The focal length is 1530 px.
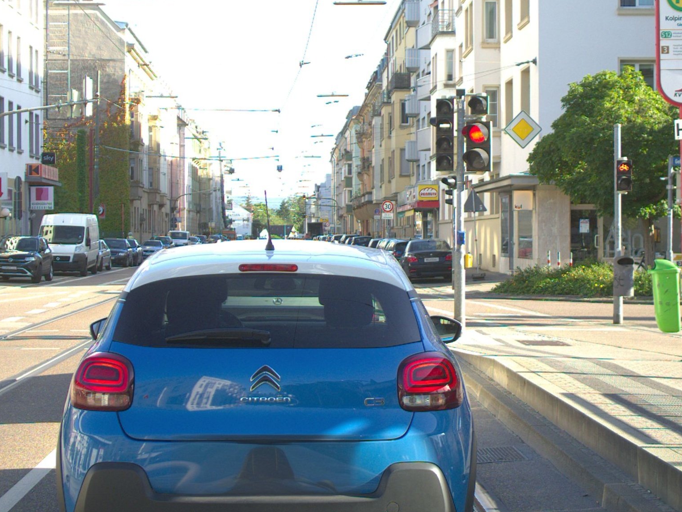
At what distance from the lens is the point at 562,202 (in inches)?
1901

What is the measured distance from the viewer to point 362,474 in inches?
228

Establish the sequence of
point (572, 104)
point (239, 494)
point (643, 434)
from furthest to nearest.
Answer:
point (572, 104)
point (643, 434)
point (239, 494)

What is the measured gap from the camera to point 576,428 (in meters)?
10.9

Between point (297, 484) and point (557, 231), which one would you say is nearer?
point (297, 484)

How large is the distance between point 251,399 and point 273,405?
9 cm

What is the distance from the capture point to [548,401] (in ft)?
39.6

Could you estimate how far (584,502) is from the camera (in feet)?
28.8

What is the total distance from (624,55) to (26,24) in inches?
1184

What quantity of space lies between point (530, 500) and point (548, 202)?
4032 centimetres

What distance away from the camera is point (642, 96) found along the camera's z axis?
39.3m

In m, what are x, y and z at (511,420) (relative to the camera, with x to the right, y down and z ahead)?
(1.39, 1.34, 12.55)

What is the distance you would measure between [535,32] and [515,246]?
8582 mm

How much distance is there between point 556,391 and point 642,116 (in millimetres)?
27174

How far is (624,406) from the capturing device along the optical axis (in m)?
10.9

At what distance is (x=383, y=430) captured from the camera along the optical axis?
5.87 m

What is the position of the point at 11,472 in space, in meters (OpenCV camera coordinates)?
(-2.11, 1.38, 9.77)

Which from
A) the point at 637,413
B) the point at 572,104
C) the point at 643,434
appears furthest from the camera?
the point at 572,104

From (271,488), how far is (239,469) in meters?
0.14

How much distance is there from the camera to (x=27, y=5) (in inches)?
2639

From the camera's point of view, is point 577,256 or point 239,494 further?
point 577,256

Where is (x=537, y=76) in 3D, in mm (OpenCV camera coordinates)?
(6616, -6002, 51799)

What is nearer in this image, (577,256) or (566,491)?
(566,491)
